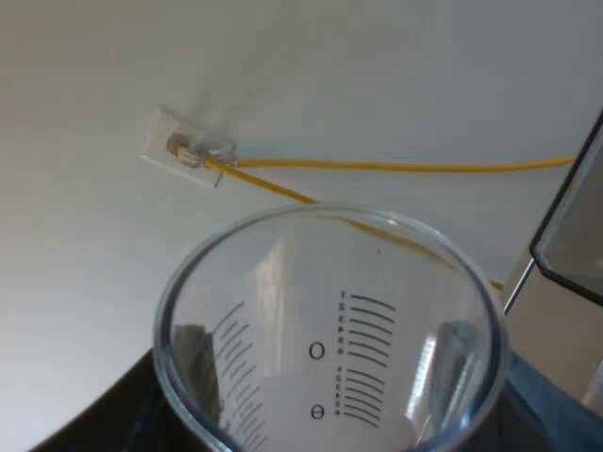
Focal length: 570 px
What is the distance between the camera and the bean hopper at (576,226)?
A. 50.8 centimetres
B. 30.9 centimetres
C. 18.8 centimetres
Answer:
C. 18.8 centimetres
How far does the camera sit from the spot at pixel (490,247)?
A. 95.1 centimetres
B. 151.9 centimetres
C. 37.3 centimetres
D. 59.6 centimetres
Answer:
A. 95.1 centimetres
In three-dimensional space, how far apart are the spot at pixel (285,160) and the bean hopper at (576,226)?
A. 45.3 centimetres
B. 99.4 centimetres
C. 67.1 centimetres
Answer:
C. 67.1 centimetres
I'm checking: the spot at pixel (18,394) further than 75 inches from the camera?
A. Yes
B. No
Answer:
B. No
